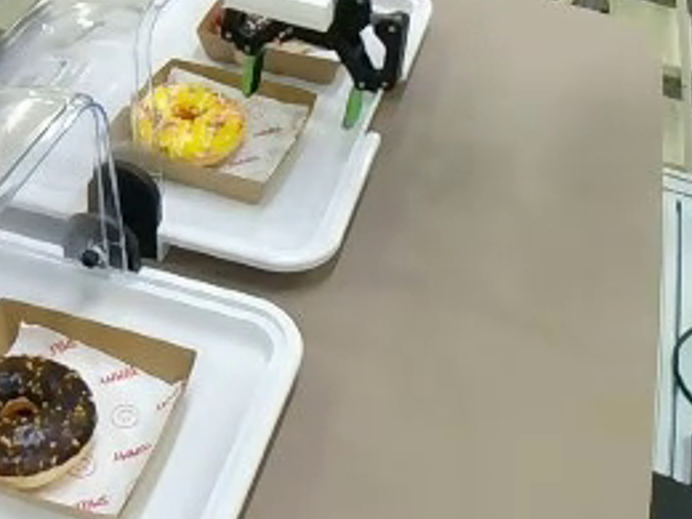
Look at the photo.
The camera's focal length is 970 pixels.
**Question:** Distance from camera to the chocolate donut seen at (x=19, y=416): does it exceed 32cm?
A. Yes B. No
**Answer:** A.

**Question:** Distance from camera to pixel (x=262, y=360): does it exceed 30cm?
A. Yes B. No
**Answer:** A.

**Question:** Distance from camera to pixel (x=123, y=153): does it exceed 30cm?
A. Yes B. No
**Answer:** A.

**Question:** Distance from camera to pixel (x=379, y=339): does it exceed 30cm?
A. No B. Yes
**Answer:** B.

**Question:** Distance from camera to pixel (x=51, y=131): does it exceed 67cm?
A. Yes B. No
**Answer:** B.

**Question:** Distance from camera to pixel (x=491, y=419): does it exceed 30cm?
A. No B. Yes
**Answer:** B.

